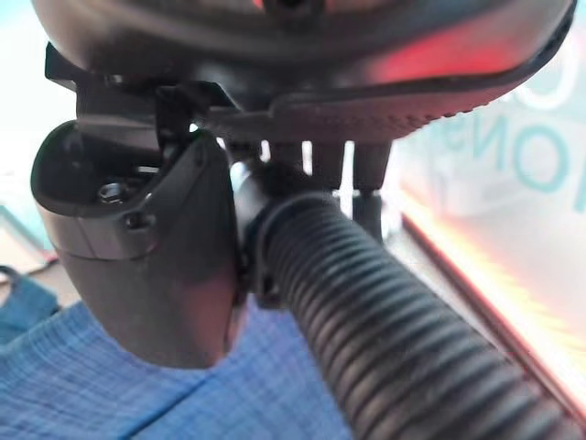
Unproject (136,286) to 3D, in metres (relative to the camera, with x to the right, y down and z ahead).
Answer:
(-0.036, 0.013, 0.063)

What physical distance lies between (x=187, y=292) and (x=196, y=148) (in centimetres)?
3.5

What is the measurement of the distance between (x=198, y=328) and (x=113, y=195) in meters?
0.040

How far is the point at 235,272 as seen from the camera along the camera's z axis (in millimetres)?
80

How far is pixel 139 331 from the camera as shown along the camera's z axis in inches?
2.83

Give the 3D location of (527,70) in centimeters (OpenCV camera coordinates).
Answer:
(4.5, -3.0, 5.2)

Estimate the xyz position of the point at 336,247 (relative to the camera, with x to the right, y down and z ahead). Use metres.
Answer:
(0.010, 0.004, 0.064)

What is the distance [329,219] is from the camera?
0.236 ft

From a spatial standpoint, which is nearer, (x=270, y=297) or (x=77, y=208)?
(x=77, y=208)

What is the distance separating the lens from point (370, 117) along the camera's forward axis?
2.46 inches

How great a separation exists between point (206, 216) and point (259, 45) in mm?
38

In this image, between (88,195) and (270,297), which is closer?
(88,195)

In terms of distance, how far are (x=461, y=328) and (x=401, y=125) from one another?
4.8 cm

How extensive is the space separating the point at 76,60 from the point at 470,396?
0.295 feet

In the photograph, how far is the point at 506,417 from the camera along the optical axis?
0.142ft

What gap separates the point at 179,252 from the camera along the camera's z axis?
0.206ft

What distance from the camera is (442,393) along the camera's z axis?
0.044 meters

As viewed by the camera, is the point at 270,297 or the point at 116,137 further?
the point at 270,297

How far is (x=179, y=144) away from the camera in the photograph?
2.35 inches

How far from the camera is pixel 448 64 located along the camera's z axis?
0.048m

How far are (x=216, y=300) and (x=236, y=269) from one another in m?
0.010
